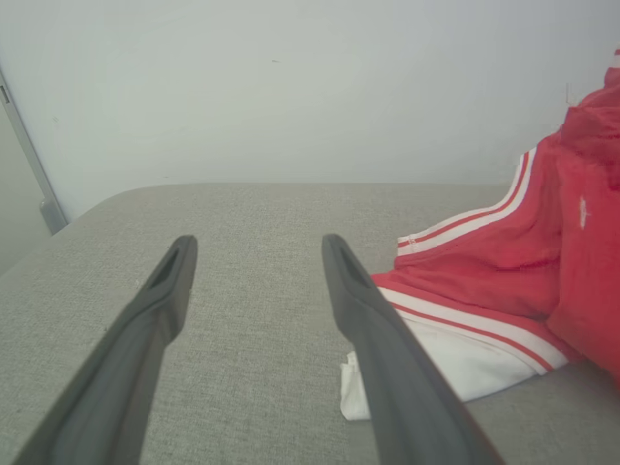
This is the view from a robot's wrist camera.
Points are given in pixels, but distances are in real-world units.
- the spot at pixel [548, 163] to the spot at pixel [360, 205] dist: 20 cm
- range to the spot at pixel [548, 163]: 24 cm
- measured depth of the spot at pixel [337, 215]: 38 cm
